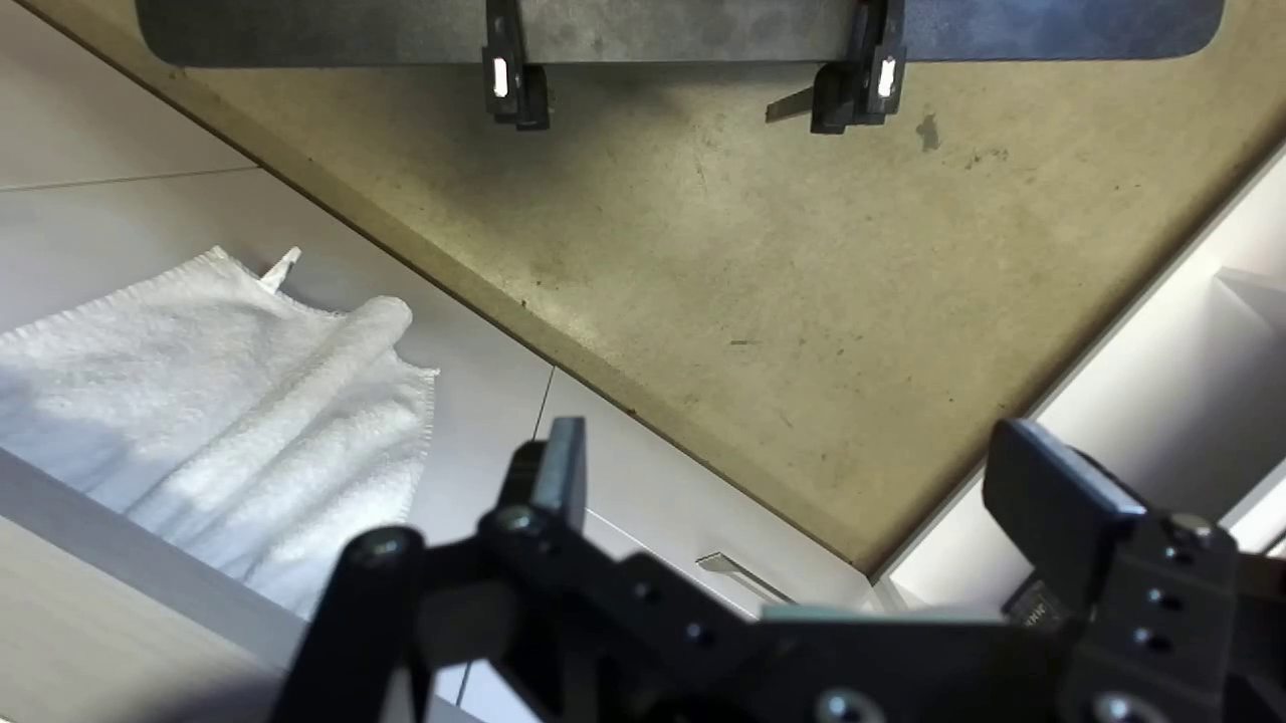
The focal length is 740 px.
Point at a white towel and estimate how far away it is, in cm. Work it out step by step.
Position in the image: (221, 405)
Endpoints: (80, 306), (413, 493)
Size in pixels = sqrt((413 - 80)^2 + (493 - 306)^2) = 382 px
Real size: about 29.4 cm
Depth = focal length * real size / size in pixels = 740 * 29.4 / 382 = 57.0 cm
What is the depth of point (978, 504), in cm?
128.4
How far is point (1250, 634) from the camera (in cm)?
11.4
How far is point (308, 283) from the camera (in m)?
0.912
